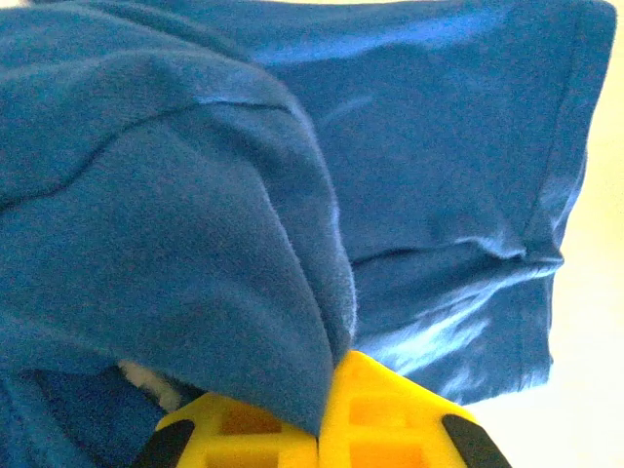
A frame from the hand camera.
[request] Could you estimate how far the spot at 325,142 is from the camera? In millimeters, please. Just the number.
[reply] 165
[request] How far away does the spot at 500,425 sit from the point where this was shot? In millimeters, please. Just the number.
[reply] 246
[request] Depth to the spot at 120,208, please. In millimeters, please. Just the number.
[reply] 66
